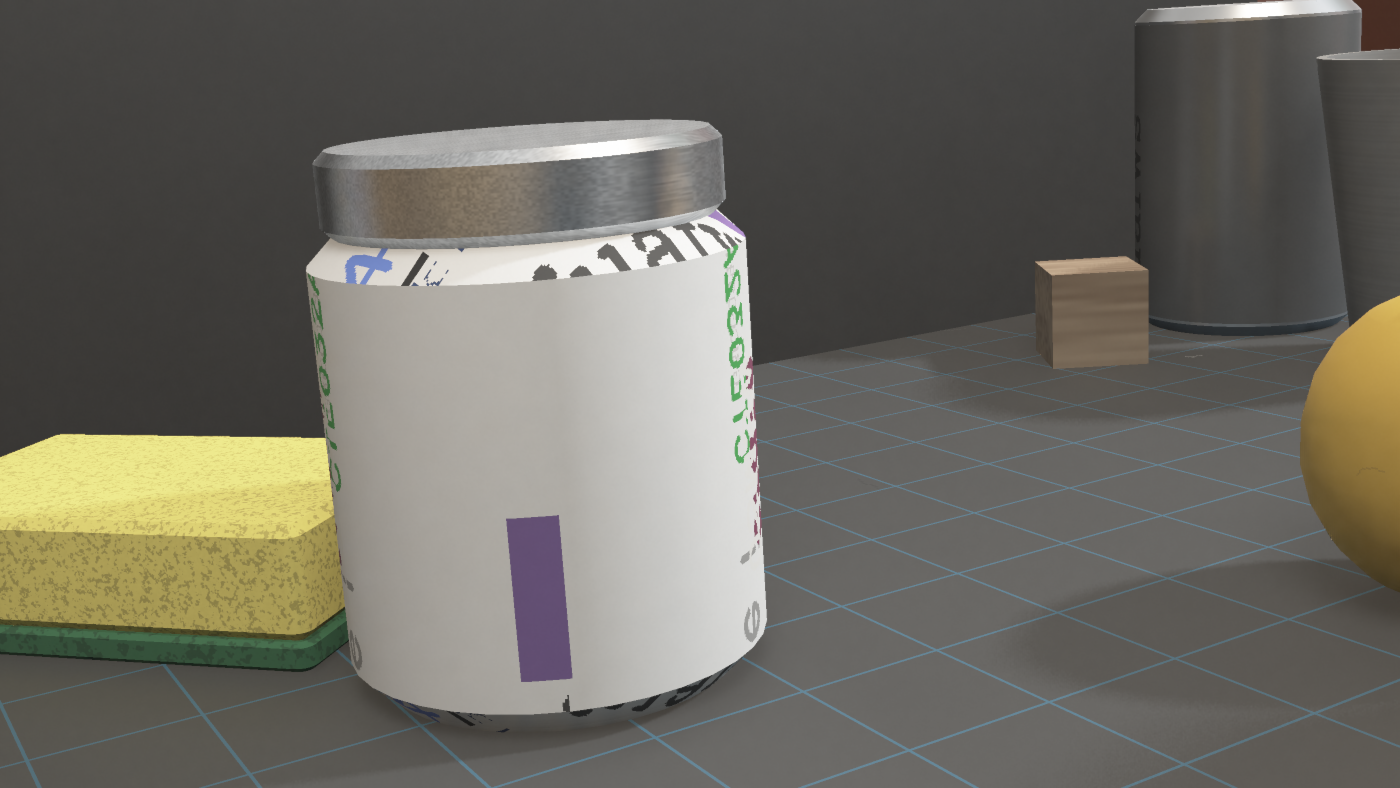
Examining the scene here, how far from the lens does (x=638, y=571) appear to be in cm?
26.7

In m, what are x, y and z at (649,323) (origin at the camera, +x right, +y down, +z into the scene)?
(-0.008, -0.011, 0.260)

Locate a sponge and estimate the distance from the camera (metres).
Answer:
[171, 551], 0.309 metres

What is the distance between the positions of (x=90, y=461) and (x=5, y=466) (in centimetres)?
1.9

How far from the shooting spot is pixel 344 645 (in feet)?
1.053

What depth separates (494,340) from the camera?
254mm

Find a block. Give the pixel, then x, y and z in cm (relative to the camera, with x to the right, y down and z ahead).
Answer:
[1091,312], at (12.5, -2.6, 51.8)

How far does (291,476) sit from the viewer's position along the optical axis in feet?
1.107

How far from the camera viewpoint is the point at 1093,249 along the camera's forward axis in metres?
1.050

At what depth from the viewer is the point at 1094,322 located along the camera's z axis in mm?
518

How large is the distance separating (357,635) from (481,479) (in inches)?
1.82

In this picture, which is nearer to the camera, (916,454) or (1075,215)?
(916,454)

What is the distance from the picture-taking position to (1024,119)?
1003 mm

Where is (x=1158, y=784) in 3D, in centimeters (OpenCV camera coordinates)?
(6.9, 5.9, 24.4)

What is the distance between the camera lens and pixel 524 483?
0.259 metres

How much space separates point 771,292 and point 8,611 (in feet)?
2.091

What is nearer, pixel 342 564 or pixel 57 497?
pixel 342 564

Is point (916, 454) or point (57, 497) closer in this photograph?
point (57, 497)

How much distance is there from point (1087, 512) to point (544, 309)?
0.171 m
